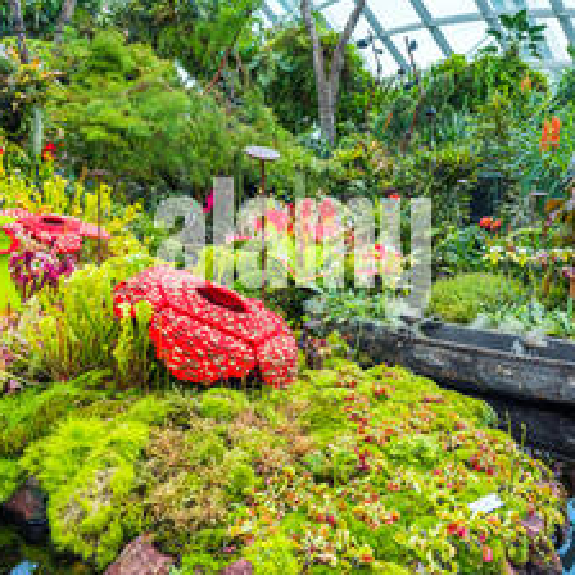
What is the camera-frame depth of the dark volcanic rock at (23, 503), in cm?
195.8
